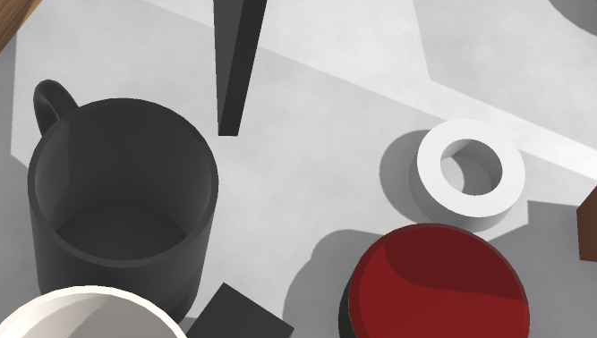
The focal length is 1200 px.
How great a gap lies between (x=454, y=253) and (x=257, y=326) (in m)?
0.105

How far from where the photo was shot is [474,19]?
26.24 inches

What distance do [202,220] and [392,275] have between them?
110 millimetres

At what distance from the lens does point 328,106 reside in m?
0.626

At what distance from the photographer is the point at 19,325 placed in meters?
0.454

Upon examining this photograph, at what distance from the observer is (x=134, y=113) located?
0.505 m

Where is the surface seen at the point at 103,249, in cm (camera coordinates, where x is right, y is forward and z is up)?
(-9.3, 56.6, -3.8)

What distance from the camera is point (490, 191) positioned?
0.595 meters

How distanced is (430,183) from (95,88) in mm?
177

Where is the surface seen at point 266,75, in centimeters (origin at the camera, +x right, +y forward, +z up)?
(-1.7, 62.9, 4.9)

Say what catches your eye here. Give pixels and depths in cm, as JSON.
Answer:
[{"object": "mug", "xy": [120, 198], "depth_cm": 57.8}, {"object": "can", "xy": [433, 308], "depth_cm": 54.4}]

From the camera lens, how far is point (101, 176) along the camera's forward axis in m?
0.553

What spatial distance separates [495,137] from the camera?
61.0 cm

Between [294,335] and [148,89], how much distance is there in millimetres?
150

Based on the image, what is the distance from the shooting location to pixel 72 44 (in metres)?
0.620
